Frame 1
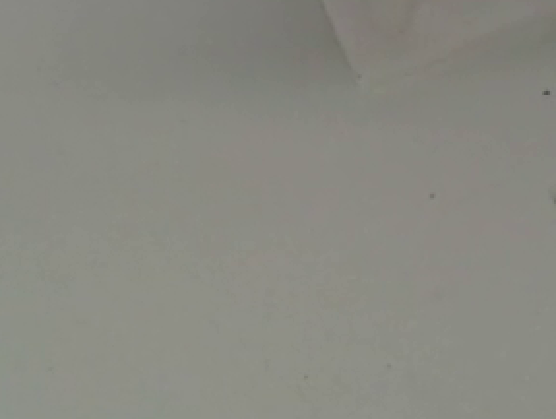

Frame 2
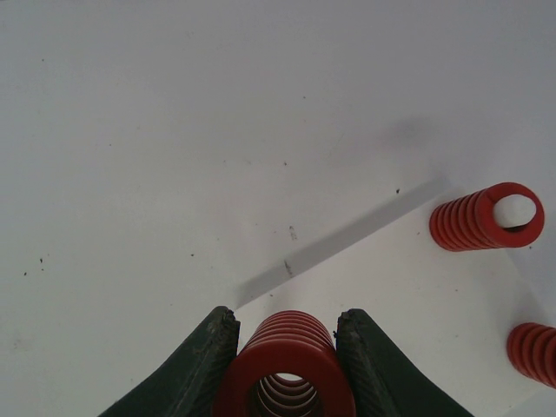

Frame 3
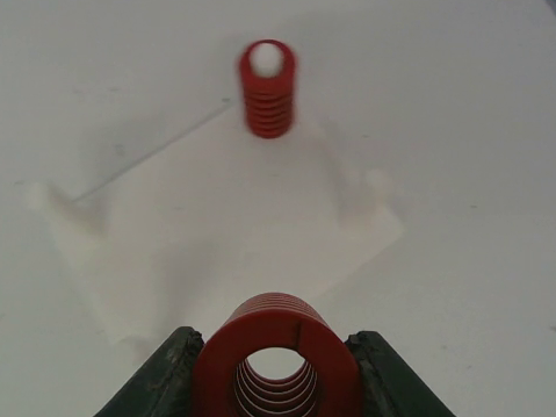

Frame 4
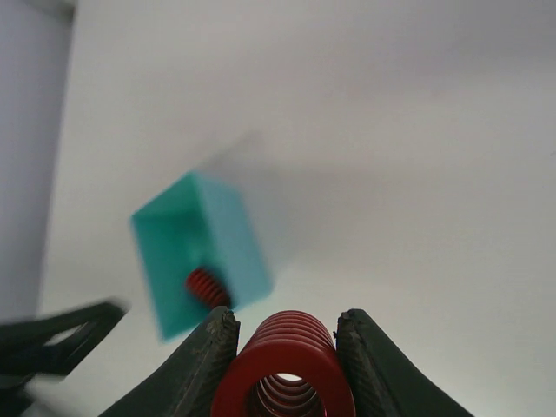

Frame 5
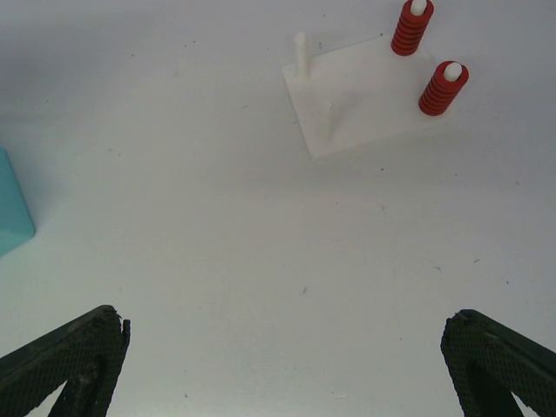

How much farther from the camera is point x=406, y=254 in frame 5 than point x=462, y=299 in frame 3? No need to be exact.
84 mm.
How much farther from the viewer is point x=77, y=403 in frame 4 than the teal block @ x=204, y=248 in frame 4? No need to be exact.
Approx. 101 mm.
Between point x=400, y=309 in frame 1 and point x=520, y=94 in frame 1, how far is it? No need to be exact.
Approx. 98 mm.
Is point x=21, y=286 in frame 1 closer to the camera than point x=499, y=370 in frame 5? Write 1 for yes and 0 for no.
0
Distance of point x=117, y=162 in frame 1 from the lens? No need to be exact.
Approx. 305 mm.
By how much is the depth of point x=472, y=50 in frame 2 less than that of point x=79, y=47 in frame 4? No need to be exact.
339 mm.
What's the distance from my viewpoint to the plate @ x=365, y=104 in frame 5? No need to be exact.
Approx. 371 mm.
